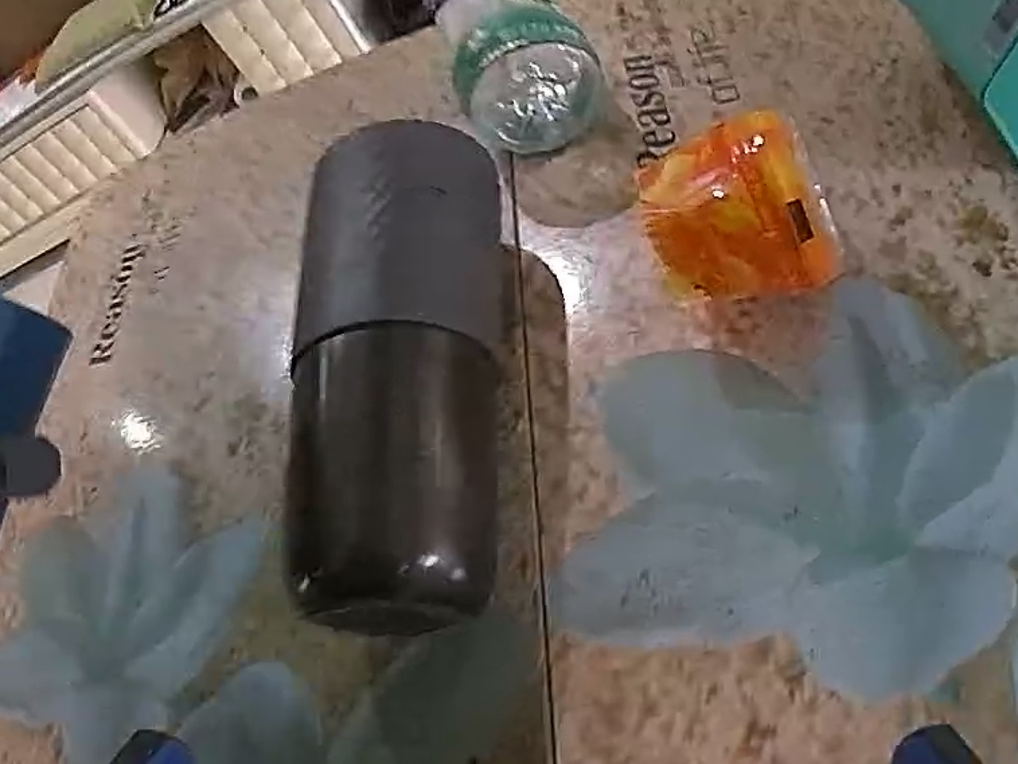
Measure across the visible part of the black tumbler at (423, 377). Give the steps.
Real size: about 6.8 cm
Opposite edges: (292, 374), (497, 380)
Apparent size = sqrt((497 - 292)^2 + (380 - 374)^2) = 205 px
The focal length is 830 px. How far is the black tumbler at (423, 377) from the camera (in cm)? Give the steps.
Depth = focal length * real size / apparent size = 830 * 6.8 / 205 = 27.5 cm
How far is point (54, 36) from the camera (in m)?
1.570
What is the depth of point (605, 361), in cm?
30.9
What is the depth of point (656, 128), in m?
0.348
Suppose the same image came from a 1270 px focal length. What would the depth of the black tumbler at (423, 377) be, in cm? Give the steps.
Depth = focal length * real size / apparent size = 1270 * 6.8 / 205 = 42.1 cm
